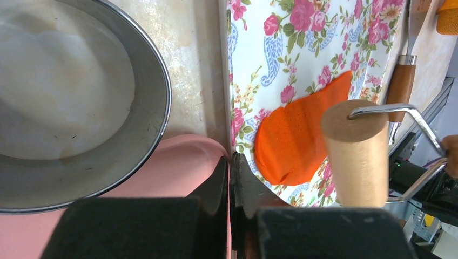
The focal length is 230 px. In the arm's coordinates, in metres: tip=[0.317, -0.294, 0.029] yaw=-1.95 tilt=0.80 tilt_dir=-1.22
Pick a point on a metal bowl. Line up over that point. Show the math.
Metal bowl: at (42, 183)
Where the gripper would land: (224, 154)
Offset right in the picture: about -0.094 m
Offset up in the picture: about 0.016 m (measured parallel to the ground, though from here the point appears below the landing spot)
Picture right, in the arm's axes = (cos(yaw), sin(yaw)) = (cos(-1.95), sin(-1.95)) = (-0.370, -0.929)
Picture up, in the arm's axes = (-sin(yaw), cos(yaw)) = (0.929, -0.370)
Move = offset right * picture right + offset up * picture up = -0.094 * (-0.370, -0.929) + 0.016 * (0.929, -0.370) = (0.050, 0.081) m
Target = tip + move = (0.317, -0.294) + (0.050, 0.081) = (0.367, -0.213) m
Length of the move = sqrt(0.050^2 + 0.081^2) = 0.095 m
Lined up before the move (within 0.02 m)? 0.095 >= 0.02, so no
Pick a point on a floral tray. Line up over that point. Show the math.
Floral tray: at (301, 40)
Where the gripper would land: (224, 154)
Offset right in the picture: about 0.071 m
Offset up in the picture: about 0.071 m
Picture right, in the arm's axes = (cos(yaw), sin(yaw)) = (cos(-1.95), sin(-1.95)) = (-0.370, -0.929)
Picture up, in the arm's axes = (-sin(yaw), cos(yaw)) = (0.929, -0.370)
Move = offset right * picture right + offset up * picture up = 0.071 * (-0.370, -0.929) + 0.071 * (0.929, -0.370) = (0.040, -0.092) m
Target = tip + move = (0.317, -0.294) + (0.040, -0.092) = (0.357, -0.386) m
Length of the move = sqrt(0.040^2 + (-0.092)^2) = 0.100 m
Lined up before the move (within 0.02 m)? 0.100 >= 0.02, so no
